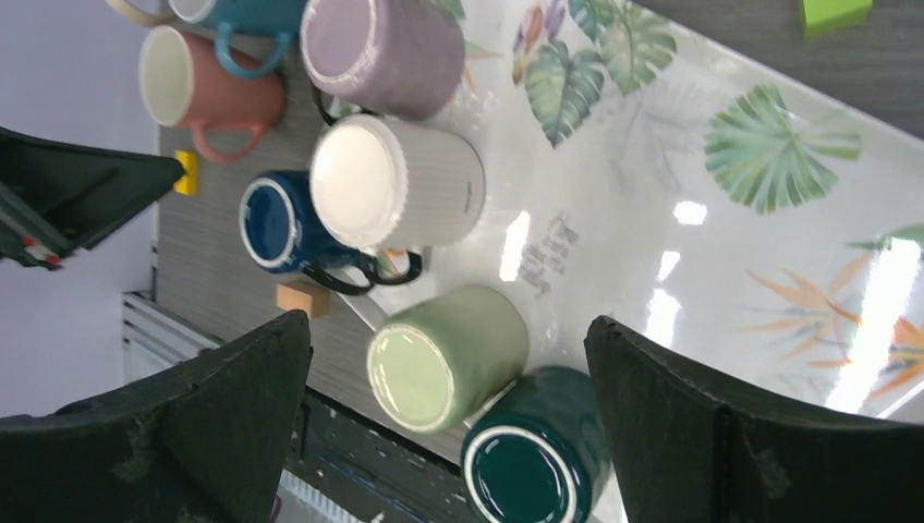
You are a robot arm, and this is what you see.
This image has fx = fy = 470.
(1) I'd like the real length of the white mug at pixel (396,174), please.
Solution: 4.8 inches, roughly.
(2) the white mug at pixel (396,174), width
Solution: Close to 3.2 inches.
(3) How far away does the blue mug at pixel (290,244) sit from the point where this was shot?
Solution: Looks like 14.0 inches.
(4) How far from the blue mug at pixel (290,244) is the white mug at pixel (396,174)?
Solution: I get 4.8 inches.
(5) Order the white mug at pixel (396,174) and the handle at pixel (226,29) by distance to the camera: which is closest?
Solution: The nearer one is the white mug.
